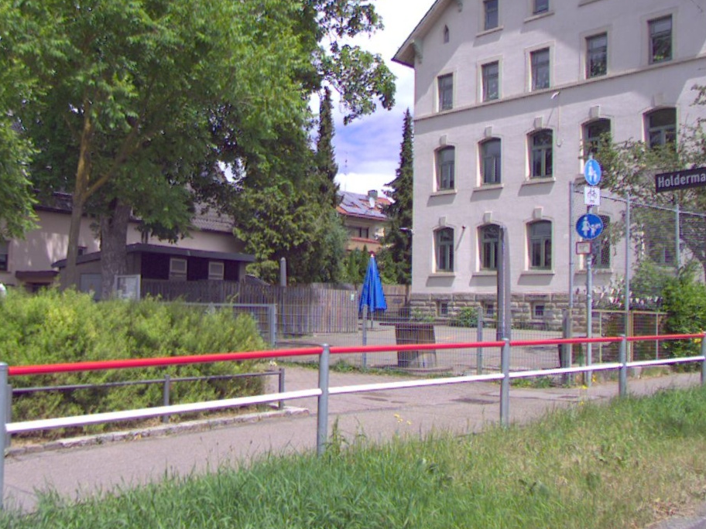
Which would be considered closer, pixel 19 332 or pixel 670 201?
pixel 19 332

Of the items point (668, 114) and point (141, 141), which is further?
point (668, 114)

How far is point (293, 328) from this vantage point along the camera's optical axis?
26.2 metres

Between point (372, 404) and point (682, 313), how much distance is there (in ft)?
29.1

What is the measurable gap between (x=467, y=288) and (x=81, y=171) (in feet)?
97.2

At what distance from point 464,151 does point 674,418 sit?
30169mm

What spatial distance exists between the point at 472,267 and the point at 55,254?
1872 cm

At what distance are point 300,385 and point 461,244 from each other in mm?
25494

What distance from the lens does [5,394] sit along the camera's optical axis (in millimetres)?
6293

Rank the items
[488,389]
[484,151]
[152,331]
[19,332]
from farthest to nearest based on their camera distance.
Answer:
1. [484,151]
2. [488,389]
3. [152,331]
4. [19,332]

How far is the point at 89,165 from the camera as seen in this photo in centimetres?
881

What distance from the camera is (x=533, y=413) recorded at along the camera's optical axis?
9.68 m

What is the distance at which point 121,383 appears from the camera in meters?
7.10

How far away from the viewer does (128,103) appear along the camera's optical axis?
865cm

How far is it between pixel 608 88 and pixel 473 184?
22.1ft

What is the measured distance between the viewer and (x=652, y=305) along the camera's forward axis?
16.5 m

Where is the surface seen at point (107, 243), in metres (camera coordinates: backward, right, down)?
(-22.39, -7.39, -0.63)

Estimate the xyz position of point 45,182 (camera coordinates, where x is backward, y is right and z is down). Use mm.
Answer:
(-19885, -8357, -2182)

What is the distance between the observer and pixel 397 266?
5031 cm

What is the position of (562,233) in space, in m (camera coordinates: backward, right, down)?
(-34.08, 8.37, -1.20)

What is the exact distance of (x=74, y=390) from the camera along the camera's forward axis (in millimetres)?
6773

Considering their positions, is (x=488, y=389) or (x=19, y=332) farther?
(x=488, y=389)

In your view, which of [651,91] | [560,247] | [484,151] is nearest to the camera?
[651,91]
